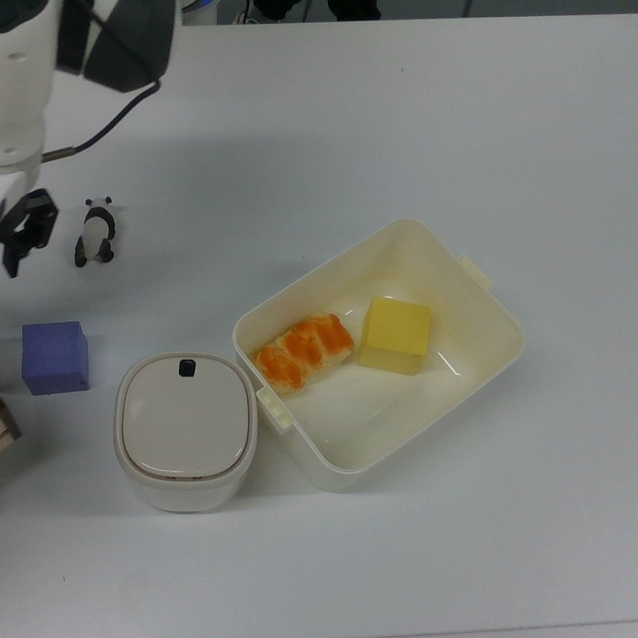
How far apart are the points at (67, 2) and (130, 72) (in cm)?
6.4
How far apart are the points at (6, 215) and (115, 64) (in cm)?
15.2
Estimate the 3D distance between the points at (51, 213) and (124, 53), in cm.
19.1
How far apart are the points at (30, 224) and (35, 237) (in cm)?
2.0
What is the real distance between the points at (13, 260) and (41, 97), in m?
0.254
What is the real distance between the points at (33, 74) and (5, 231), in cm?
18.2
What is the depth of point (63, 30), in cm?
55.8
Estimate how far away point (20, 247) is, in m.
0.736
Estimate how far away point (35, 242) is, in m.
0.743
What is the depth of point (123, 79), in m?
0.589
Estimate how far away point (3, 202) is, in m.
0.581
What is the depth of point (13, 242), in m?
0.712
